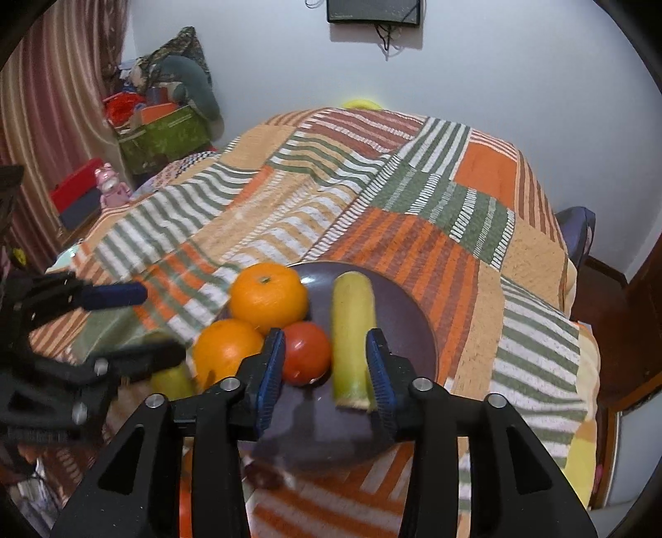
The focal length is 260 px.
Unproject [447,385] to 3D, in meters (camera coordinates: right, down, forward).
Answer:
(0.097, 0.087, 0.172)

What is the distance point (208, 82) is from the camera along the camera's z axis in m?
1.05

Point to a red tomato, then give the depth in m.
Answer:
(308, 352), 0.166 m

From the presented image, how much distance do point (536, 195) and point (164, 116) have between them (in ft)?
5.26

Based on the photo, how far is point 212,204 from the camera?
37.1 cm

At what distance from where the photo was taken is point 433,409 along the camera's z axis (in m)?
0.06

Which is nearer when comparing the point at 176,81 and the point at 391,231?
the point at 391,231

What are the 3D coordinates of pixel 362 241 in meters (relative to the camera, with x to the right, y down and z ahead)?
(0.042, -0.036, 0.280)

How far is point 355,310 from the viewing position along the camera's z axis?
0.630 feet

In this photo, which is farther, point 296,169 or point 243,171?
point 243,171

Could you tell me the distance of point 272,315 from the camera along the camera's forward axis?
0.610ft

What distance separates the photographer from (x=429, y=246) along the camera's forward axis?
28.6 centimetres

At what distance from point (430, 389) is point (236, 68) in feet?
5.18

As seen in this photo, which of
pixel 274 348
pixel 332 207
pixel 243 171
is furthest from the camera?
pixel 243 171

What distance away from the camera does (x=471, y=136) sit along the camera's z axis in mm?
429

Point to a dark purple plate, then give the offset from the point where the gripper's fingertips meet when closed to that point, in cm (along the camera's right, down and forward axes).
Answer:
(406,315), offset (6.8, -0.2, 7.8)

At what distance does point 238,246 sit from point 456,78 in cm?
114.3

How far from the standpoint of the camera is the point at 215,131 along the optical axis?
1373 mm

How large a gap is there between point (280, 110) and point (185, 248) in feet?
4.02
